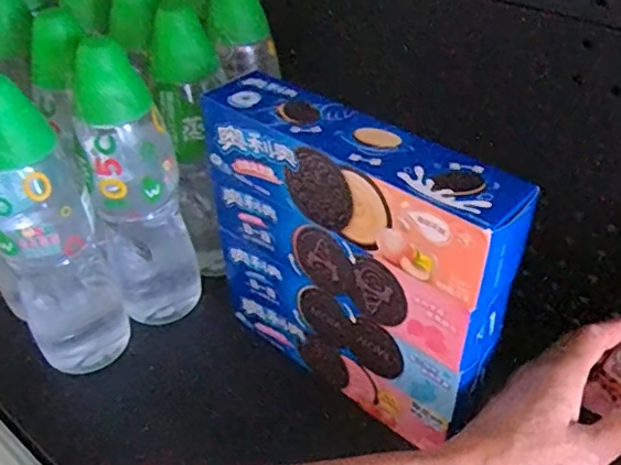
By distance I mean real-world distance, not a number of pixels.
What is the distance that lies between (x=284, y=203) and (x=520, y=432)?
19.4 cm

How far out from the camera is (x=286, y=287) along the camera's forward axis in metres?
0.450

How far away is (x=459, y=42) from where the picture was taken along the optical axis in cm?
44.5

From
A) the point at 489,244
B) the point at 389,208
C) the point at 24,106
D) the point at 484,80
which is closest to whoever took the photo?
the point at 489,244

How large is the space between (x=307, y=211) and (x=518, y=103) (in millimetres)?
179

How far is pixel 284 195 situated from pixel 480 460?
0.192 metres

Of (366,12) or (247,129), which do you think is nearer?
(247,129)

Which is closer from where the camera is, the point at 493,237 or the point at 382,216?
the point at 493,237

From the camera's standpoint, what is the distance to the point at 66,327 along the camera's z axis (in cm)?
52.9

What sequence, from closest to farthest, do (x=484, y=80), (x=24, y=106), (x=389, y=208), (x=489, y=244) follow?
(x=489, y=244)
(x=389, y=208)
(x=24, y=106)
(x=484, y=80)

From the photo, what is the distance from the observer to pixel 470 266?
30.9 centimetres

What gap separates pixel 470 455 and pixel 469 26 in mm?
284

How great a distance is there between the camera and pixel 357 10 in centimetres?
48.5

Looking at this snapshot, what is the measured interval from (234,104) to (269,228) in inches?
3.45

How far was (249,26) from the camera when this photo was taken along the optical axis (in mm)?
517

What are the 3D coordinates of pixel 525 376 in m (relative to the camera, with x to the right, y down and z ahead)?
(0.129, 0.086, 0.371)

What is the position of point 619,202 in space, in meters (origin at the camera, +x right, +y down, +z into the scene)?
(0.217, -0.021, 0.437)

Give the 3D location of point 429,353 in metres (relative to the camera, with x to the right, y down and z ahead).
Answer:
(0.071, 0.072, 0.370)

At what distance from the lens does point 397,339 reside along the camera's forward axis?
15.30 inches

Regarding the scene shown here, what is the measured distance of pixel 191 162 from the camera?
51.2 centimetres

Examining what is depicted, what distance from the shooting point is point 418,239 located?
327 mm

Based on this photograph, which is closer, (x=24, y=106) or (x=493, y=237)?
(x=493, y=237)

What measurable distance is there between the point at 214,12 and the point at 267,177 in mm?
202
